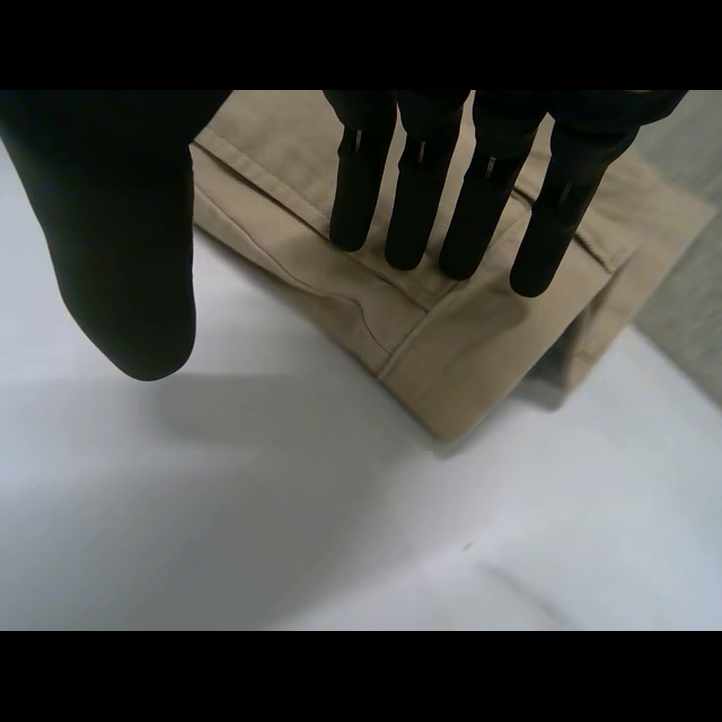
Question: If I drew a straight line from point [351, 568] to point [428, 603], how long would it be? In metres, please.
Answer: 0.052 m

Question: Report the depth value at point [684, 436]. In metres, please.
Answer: 0.448 m

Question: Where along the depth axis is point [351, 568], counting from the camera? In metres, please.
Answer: 0.269 m

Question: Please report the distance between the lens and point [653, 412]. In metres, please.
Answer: 0.456 m

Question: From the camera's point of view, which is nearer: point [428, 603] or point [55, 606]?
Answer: point [55, 606]

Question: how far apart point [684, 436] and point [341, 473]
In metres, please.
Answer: 0.373 m

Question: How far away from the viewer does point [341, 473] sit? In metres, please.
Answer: 0.303 m

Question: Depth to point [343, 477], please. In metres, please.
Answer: 0.302 m

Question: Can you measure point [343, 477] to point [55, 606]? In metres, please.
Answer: 0.168 m

